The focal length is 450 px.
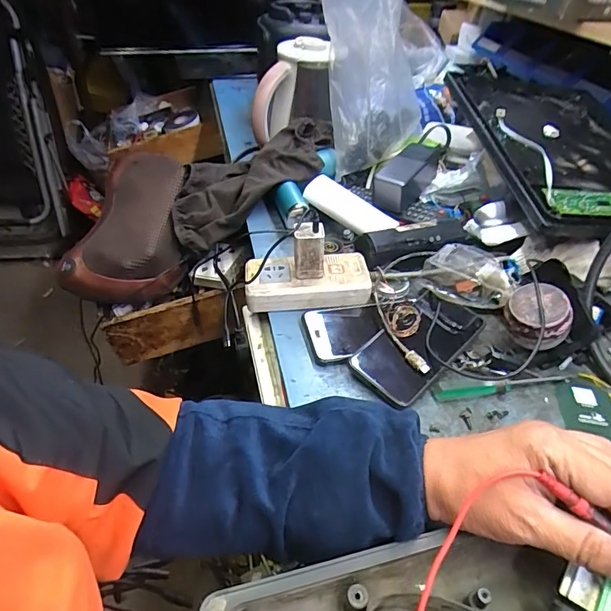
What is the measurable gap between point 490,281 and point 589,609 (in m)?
0.340

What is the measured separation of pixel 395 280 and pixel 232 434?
31.6 centimetres

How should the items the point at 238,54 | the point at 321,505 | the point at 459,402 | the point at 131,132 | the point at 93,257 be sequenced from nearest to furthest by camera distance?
the point at 321,505
the point at 459,402
the point at 93,257
the point at 238,54
the point at 131,132

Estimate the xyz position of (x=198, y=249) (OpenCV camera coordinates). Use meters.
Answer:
(-0.174, -0.091, 0.728)

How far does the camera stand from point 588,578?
0.951 feet

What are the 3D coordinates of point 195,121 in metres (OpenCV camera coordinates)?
(-0.322, -0.537, 1.308)

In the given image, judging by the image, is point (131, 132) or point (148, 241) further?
point (131, 132)

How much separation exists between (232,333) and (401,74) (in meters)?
0.528

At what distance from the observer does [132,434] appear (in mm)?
309

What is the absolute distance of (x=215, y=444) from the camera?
324 mm

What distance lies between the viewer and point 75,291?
2.312 feet

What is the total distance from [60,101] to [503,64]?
60.30 inches

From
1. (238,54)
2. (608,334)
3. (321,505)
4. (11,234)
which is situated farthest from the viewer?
(11,234)

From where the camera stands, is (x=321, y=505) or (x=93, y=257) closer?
(x=321, y=505)

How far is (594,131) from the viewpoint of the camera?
0.718 m

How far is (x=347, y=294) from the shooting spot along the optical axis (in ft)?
1.745

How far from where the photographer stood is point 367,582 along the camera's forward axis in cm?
29.9

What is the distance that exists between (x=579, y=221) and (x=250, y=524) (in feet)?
1.666

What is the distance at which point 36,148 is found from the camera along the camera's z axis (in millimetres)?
1650

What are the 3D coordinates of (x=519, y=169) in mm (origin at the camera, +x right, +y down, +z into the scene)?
(280, -178, 588)

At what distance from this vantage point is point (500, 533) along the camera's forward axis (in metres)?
0.276

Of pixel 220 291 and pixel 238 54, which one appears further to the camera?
pixel 238 54

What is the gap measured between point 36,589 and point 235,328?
35.7 cm
